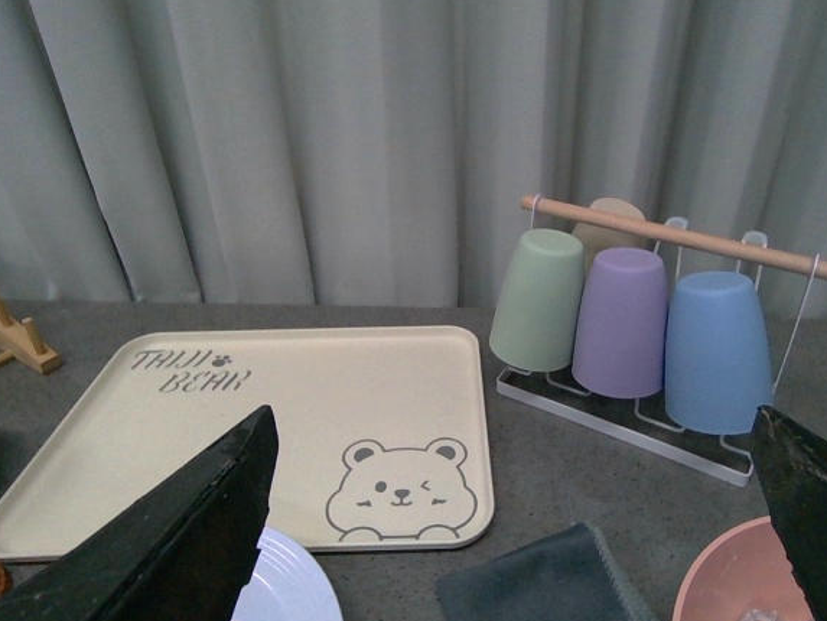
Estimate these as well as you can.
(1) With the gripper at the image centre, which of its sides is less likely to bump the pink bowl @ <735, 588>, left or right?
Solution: Left.
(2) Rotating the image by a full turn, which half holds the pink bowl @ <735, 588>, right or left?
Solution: Right.
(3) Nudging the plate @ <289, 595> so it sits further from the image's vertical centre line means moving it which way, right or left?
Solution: Left.
